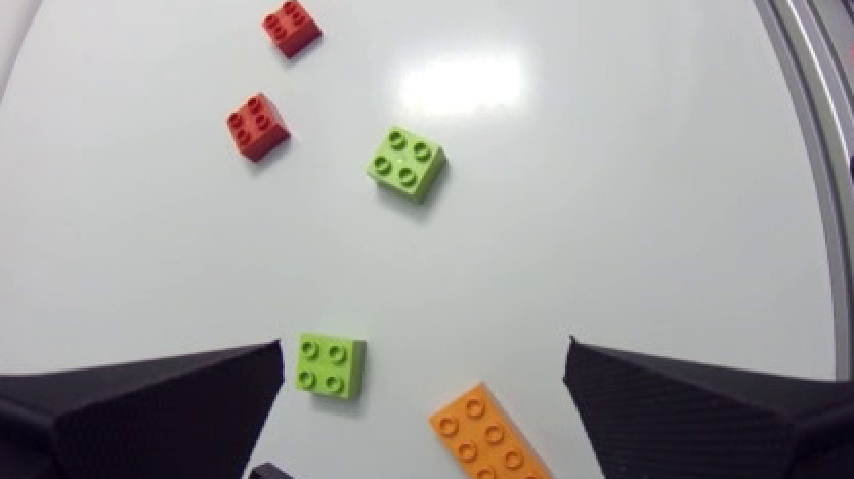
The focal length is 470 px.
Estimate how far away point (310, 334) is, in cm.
23.9
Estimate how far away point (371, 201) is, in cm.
26.8
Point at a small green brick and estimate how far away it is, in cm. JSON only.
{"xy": [408, 162], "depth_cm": 24.8}
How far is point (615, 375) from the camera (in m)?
0.08
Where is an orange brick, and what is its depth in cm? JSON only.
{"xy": [498, 461], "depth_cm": 20.3}
